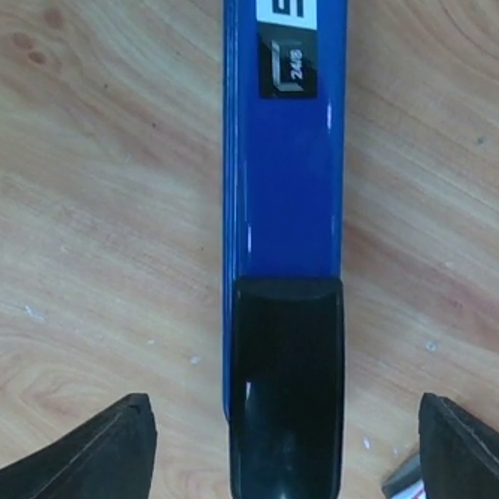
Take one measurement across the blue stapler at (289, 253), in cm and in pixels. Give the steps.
True size ≈ 2.7 cm
Edge pixels: (223, 253), (341, 253)
Size in the image = 341 - 223 = 118 px
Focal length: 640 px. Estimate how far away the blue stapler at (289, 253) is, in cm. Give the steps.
Distance from the camera = focal length · true size / size in the image = 640 · 2.7 / 118 = 14.6 cm
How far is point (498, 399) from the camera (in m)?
0.215
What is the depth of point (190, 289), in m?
0.199
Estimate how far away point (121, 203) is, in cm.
18.9
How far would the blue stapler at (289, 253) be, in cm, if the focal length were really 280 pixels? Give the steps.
Distance from the camera = focal length · true size / size in the image = 280 · 2.7 / 118 = 6.4 cm
